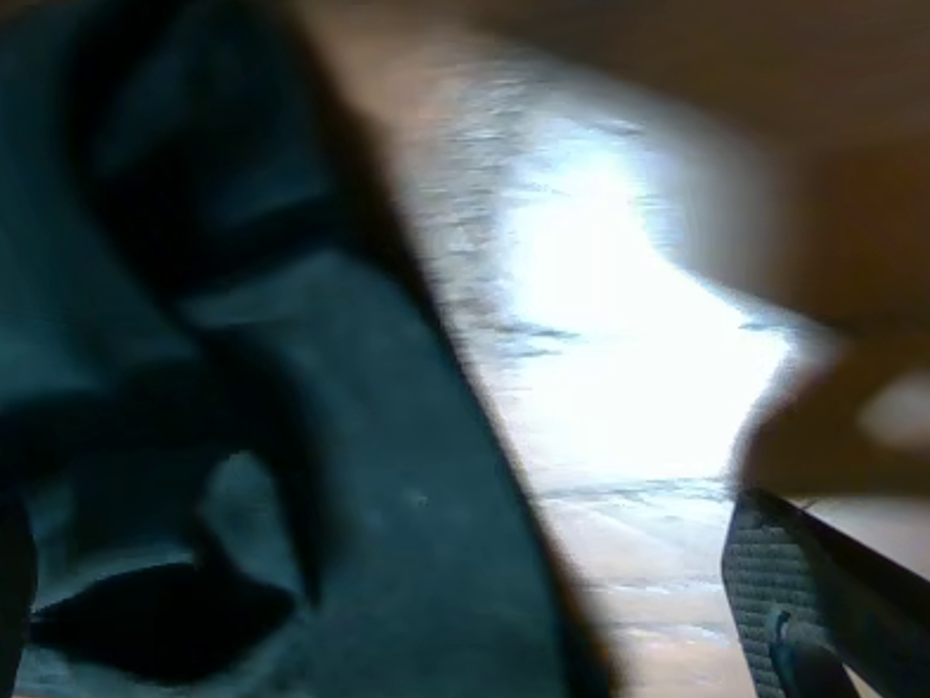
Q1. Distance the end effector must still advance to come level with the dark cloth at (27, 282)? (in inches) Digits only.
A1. 0.8

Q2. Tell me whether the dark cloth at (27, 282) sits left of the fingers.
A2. yes

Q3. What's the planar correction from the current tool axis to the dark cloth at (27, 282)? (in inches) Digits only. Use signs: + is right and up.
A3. [-1.8, 1.1]

